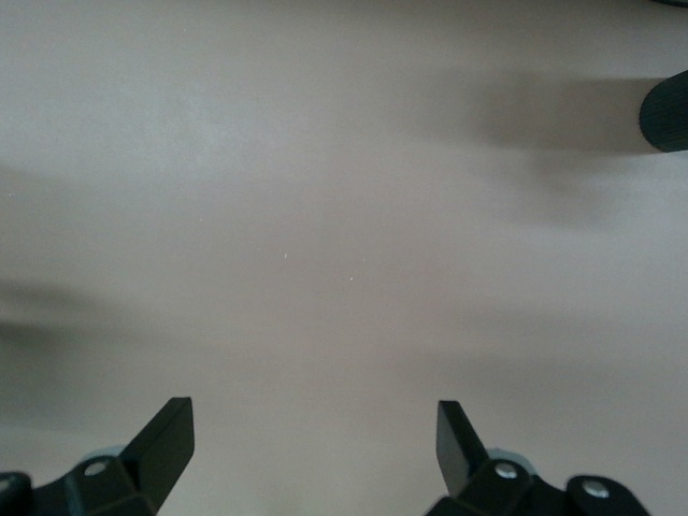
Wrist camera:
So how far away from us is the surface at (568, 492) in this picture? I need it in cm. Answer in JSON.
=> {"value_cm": 9.8}
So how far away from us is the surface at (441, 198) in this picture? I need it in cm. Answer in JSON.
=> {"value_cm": 56.4}
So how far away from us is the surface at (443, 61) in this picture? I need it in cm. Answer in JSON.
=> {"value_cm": 54.1}
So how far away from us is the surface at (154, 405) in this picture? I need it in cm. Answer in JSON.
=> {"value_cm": 62.7}
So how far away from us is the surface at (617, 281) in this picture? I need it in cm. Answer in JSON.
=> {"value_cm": 56.6}
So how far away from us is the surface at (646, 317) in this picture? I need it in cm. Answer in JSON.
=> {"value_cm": 57.0}
